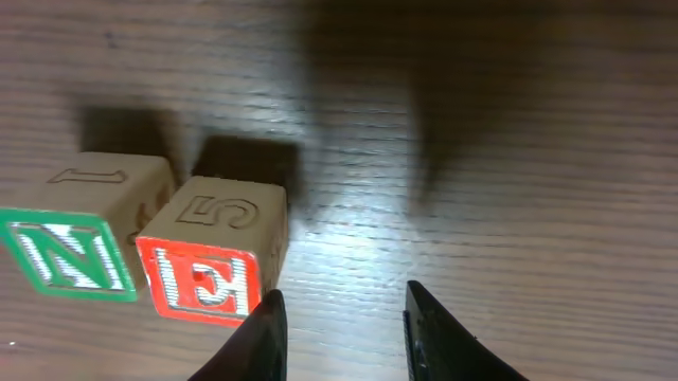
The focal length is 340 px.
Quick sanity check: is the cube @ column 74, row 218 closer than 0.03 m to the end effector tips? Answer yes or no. no
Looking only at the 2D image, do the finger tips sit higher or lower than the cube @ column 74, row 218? lower
